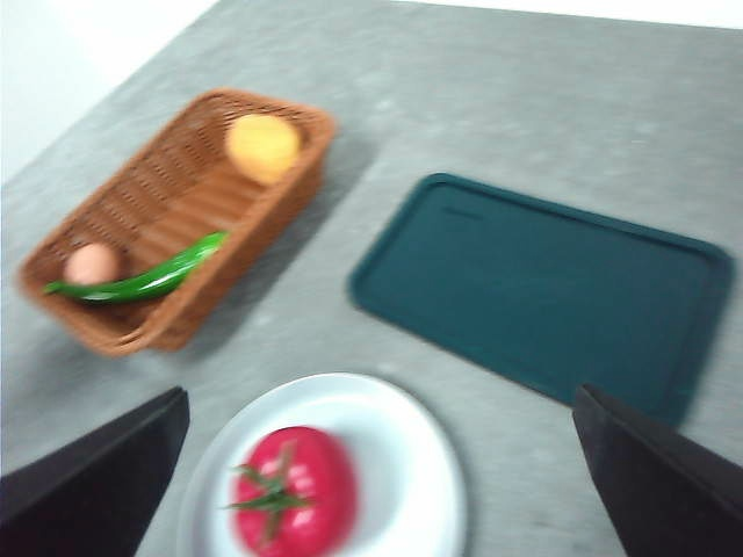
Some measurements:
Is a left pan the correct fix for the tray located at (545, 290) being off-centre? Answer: no
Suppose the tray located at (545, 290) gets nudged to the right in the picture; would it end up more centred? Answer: no
